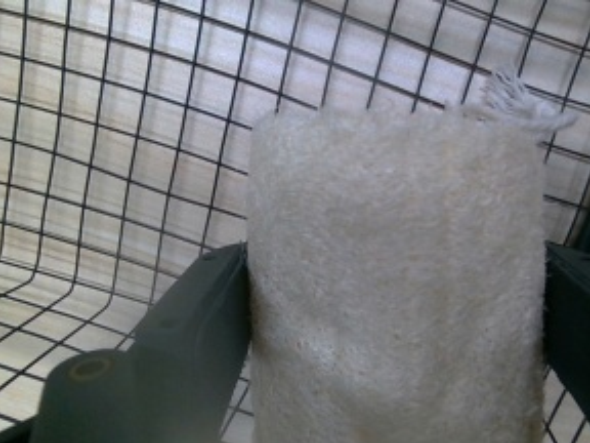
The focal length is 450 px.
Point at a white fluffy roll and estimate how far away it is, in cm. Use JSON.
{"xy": [396, 261], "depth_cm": 7.3}
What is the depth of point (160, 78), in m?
0.129
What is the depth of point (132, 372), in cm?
6.4
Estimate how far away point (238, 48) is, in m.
0.124
